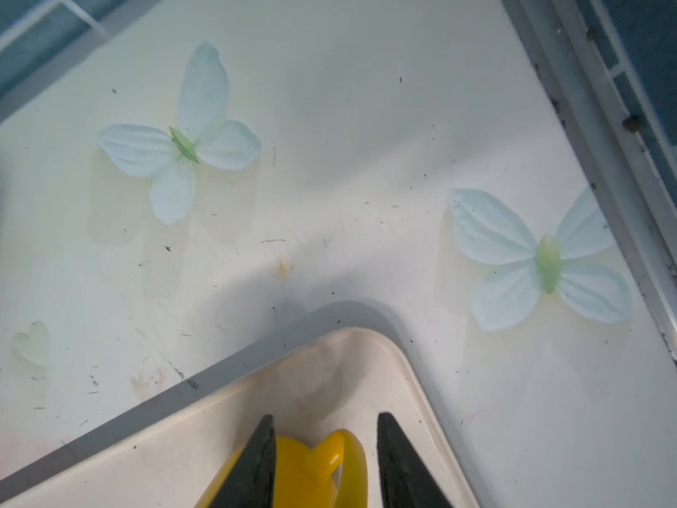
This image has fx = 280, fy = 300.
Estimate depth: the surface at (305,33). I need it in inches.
~7.4 in

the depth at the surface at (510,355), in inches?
~7.0 in

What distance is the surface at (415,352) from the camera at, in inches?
~7.2 in

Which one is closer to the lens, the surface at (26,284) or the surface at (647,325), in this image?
the surface at (647,325)

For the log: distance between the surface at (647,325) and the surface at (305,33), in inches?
~10.4 in

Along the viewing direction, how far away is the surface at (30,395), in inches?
~8.1 in

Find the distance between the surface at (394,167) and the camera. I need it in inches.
~7.3 in

